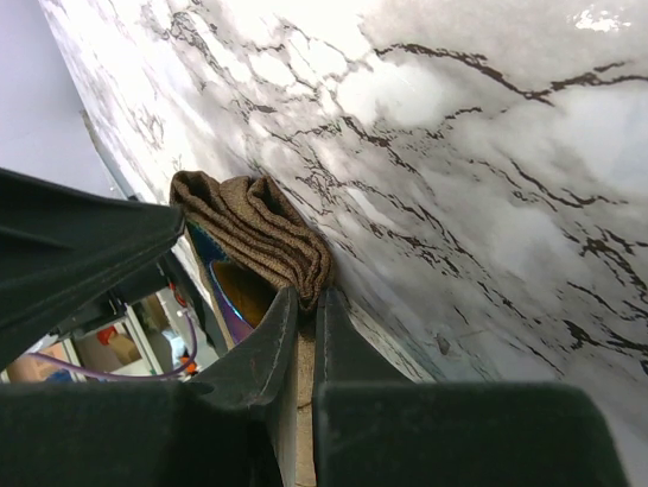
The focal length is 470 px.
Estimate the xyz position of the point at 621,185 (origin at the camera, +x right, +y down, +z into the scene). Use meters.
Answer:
(0.039, -0.008, 0.061)

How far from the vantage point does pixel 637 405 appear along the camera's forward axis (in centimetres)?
7.5

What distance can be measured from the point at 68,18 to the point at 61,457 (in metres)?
0.468

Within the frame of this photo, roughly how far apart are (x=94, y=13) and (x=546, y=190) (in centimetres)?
31.8

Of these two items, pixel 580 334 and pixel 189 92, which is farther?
pixel 189 92

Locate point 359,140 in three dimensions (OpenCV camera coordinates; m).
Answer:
(0.008, -0.024, 0.108)

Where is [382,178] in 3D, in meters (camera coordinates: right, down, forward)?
(0.014, -0.015, 0.107)

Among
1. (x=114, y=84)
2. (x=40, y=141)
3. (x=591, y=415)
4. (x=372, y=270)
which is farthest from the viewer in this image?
(x=40, y=141)

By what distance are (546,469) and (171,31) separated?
0.646ft

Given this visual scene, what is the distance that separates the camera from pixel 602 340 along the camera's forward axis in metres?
0.075

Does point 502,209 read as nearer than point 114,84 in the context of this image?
Yes

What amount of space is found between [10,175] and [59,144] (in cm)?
62.3

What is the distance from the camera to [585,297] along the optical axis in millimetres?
74

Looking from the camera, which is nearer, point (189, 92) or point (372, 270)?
point (372, 270)

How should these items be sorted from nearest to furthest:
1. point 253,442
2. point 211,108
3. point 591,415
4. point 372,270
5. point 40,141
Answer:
point 591,415 → point 253,442 → point 372,270 → point 211,108 → point 40,141

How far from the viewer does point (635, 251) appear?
6.3cm

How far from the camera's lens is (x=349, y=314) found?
0.160 m

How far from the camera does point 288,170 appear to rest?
149mm

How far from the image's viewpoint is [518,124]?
0.070 m

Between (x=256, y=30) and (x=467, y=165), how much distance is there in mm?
75

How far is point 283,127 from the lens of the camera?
13.8cm

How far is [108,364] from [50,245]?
8.534 ft

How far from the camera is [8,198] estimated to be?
0.524 feet
